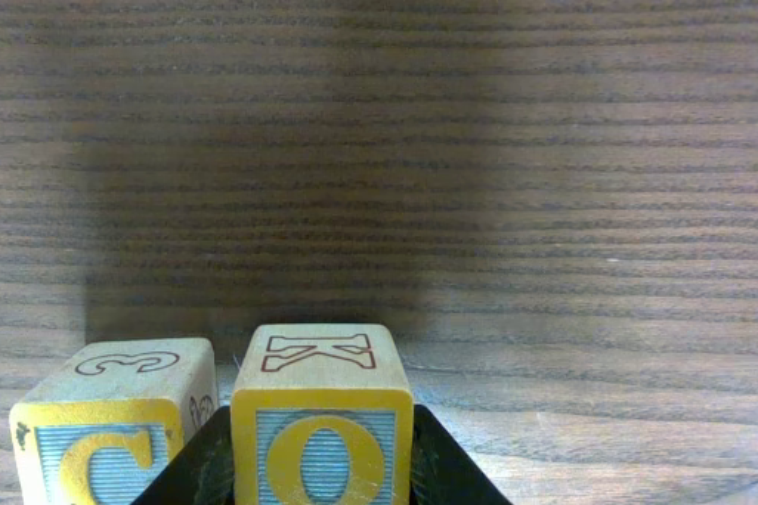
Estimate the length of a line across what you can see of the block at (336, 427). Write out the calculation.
True size ≈ 2.8 cm
Edge pixels: (232, 427), (411, 427)
Size in the image = 411 − 232 = 179 px
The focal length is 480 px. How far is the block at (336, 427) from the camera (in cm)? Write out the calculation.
Distance from the camera = focal length × true size / size in the image = 480 × 2.8 / 179 = 7.5 cm
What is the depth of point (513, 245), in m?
0.107
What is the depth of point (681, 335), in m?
0.112
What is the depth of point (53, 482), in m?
0.082
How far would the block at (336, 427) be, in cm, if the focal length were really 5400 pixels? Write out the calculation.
Distance from the camera = focal length × true size / size in the image = 5400 × 2.8 / 179 = 84.5 cm
